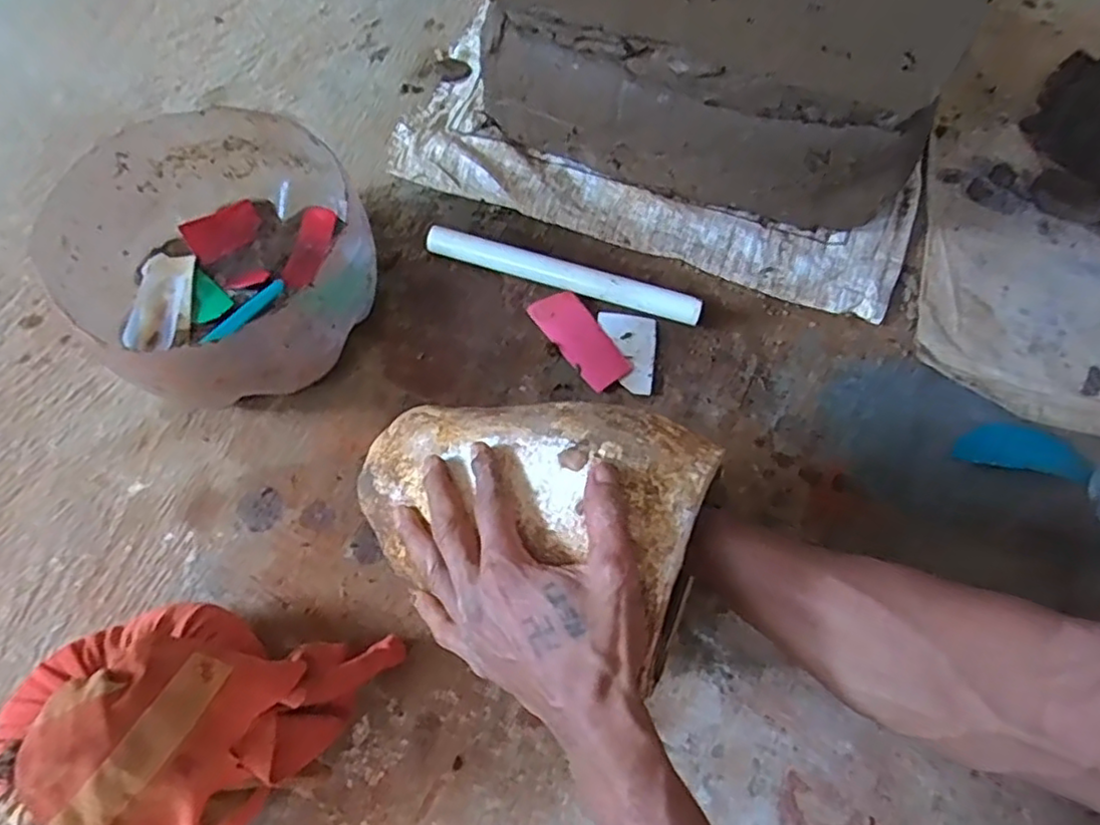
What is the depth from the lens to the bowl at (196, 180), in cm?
57.5
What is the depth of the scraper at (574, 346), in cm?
61.5
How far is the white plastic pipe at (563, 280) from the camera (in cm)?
63.0
